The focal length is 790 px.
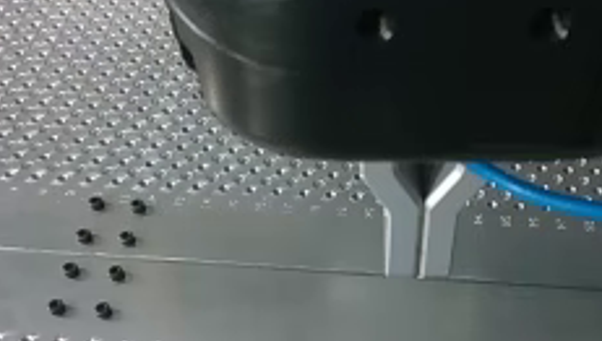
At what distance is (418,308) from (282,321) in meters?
0.090

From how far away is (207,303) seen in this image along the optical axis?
0.524 meters

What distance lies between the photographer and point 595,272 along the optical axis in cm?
52.9

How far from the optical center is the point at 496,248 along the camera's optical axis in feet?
1.793

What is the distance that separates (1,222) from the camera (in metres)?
0.579

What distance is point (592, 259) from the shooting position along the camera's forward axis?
53.7cm

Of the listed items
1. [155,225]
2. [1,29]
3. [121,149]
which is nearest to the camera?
[155,225]

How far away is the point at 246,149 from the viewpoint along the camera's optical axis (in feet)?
2.048

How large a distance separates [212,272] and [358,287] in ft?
0.328

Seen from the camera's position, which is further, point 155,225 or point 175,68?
point 175,68

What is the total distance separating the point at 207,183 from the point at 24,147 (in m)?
0.148

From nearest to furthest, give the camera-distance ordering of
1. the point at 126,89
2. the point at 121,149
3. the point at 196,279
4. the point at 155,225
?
1. the point at 196,279
2. the point at 155,225
3. the point at 121,149
4. the point at 126,89

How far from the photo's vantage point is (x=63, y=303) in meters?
0.527

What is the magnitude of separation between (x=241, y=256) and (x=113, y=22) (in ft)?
0.983

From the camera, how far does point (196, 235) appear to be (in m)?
0.565

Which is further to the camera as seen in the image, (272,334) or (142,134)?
(142,134)

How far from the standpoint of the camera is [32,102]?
668mm

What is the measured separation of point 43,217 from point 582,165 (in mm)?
403

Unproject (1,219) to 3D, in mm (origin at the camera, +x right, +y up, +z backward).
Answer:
(-212, -36, -580)

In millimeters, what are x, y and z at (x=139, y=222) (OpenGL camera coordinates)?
(-115, -38, -575)

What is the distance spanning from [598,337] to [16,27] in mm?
558

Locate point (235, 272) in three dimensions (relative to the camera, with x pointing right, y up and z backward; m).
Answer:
(-0.044, -0.069, -0.541)
